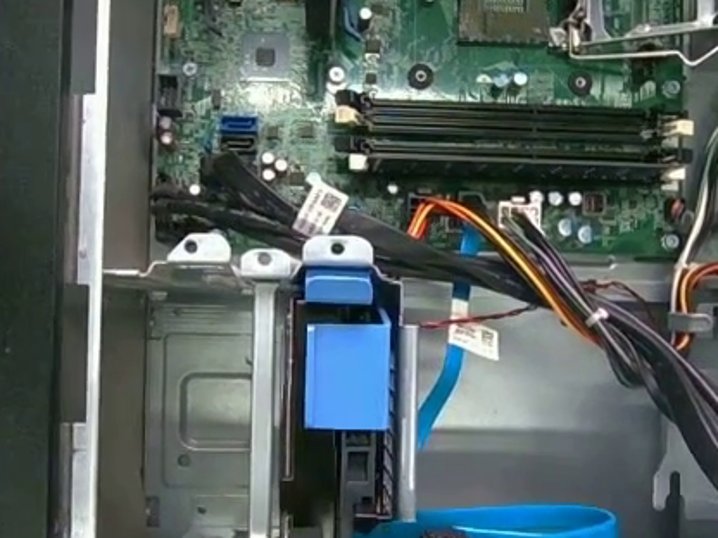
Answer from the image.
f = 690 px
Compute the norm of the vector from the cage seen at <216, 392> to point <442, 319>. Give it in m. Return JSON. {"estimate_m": 0.11}
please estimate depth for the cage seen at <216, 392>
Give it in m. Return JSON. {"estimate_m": 0.32}
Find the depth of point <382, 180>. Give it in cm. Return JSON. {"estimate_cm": 31}
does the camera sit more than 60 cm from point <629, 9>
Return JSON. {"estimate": false}
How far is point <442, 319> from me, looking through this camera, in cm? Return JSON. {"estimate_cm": 28}
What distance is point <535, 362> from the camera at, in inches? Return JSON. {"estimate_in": 13}
